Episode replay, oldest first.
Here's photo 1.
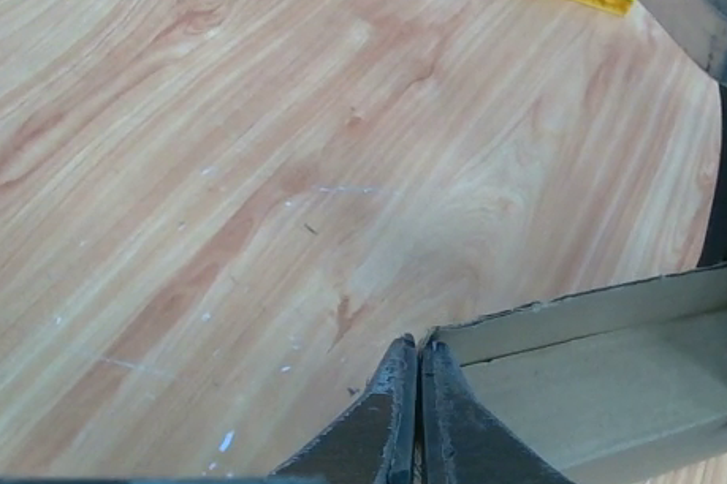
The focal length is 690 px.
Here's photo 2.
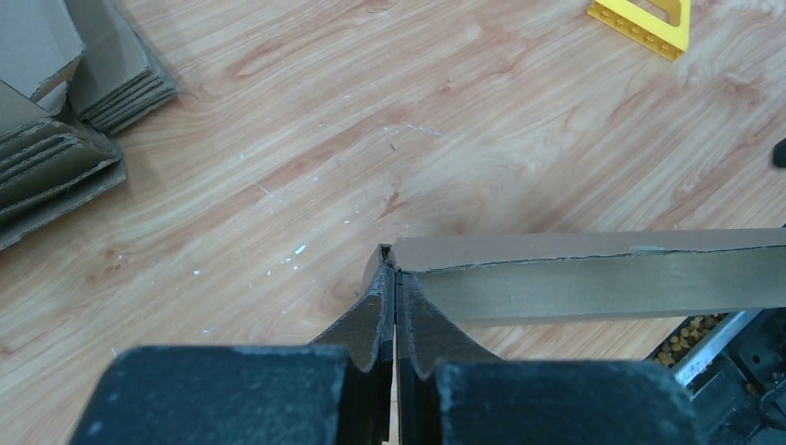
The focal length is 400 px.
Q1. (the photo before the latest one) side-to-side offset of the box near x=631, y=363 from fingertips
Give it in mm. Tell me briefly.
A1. Roughly 53 mm right for the box near x=631, y=363.

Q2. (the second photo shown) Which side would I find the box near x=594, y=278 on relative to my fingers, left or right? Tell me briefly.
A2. Right, that's it.

